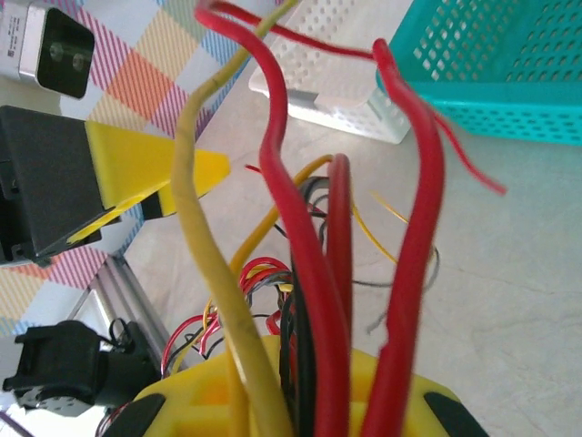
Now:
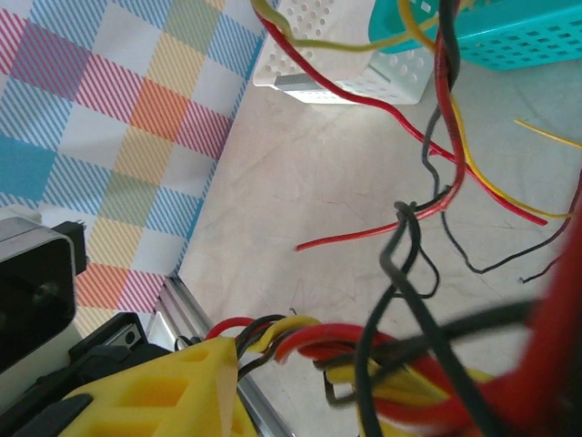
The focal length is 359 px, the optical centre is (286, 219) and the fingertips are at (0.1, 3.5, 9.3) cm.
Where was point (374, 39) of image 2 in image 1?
[379, 81]
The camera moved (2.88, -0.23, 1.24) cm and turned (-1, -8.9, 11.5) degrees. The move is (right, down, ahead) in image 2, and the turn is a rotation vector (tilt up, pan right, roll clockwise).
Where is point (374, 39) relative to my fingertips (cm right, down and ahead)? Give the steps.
Same point in image 1: (379, 81)
Lens distortion: small
Without the rotation = (379, 81) rotated by (1, 8.9, -11.5) degrees = (410, 44)
Disparity in x = 410 - 374 = 36 px
Pixels from centre = 410 - 286 = 124 px
Depth = (focal length * move right - pixels from centre * move ahead) / disparity = (359 * 2.88 - 124 * 1.24) / 36 = (1033.92 - 153.76) / 36 = 880.16 / 36 = 24.4 cm
Right of the camera = (x - centre x) * depth / focal length = (374 - 286) * 24.4 / 359 = 6.0 cm
Down from the camera = (y - centre y) * depth / focal length = (39 - 219) * 24.4 / 359 = -12.2 cm
From the fingertips = (right, down, depth) - fingertips = (6.0, -12.2, 24.4) - (0.1, 3.5, 9.3) = (5.9, -15.7, 15.1) cm
Would the fingertips close on that exact spot? no
